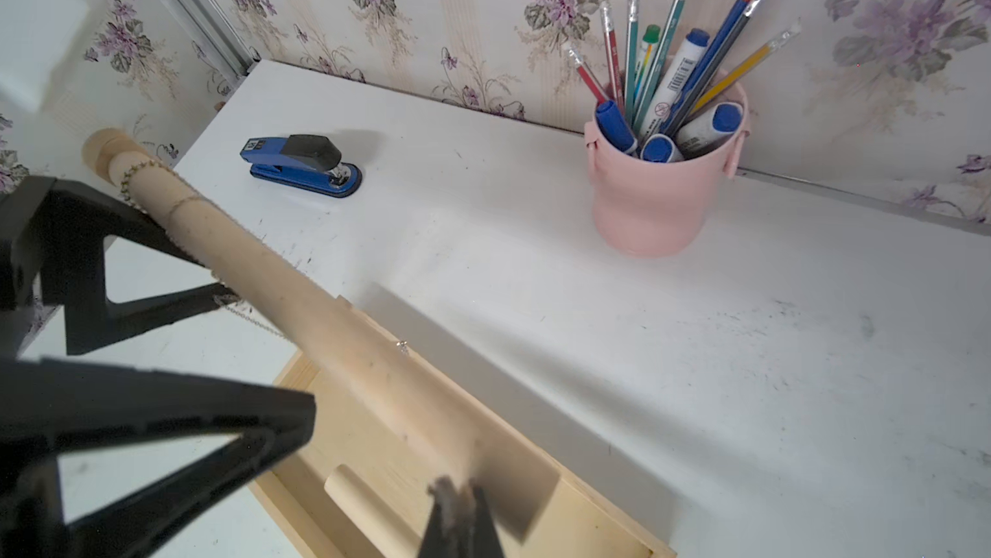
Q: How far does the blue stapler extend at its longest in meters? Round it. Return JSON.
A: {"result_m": 0.15}
